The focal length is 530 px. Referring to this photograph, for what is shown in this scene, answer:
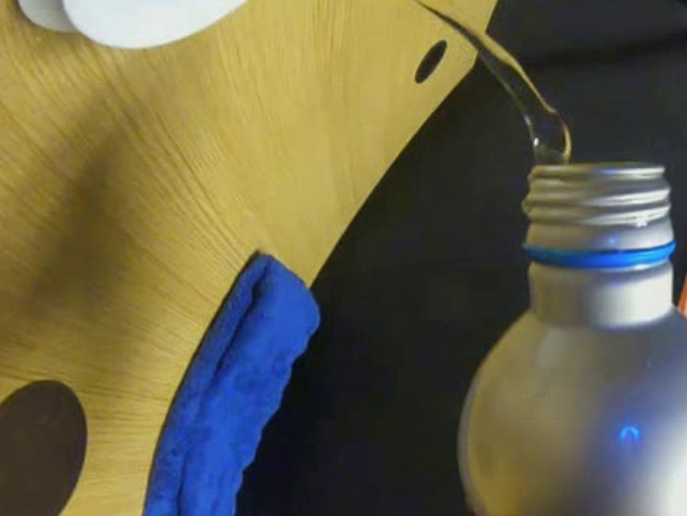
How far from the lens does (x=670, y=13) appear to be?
1.588ft

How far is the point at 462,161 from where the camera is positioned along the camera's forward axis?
509mm

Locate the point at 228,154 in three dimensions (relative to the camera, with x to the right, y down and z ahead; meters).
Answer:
(-0.073, -0.067, 0.294)

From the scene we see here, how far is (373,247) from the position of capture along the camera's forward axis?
0.509 metres

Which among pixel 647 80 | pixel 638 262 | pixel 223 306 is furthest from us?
pixel 647 80

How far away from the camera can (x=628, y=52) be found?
1.570 ft

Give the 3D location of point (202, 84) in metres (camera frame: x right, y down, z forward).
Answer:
(-0.082, -0.096, 0.242)

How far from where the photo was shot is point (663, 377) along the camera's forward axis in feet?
0.216

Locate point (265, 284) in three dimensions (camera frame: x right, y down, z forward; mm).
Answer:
(-58, 19, 371)

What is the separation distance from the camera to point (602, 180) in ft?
0.241

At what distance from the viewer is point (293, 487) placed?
0.428 meters

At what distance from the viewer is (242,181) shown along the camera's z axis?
322 millimetres

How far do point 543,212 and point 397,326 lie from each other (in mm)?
400

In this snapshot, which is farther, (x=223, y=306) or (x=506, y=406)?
(x=223, y=306)

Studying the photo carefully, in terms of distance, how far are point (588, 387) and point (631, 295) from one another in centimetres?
1.9

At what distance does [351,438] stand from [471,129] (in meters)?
0.365

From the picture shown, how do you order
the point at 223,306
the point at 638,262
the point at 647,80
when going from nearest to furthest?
the point at 638,262
the point at 223,306
the point at 647,80

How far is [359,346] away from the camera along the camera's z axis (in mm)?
470

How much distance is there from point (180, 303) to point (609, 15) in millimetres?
559

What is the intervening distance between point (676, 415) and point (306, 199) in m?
0.373

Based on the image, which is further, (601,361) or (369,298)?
(369,298)

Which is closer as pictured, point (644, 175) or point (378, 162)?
point (644, 175)

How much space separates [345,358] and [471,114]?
0.311 meters
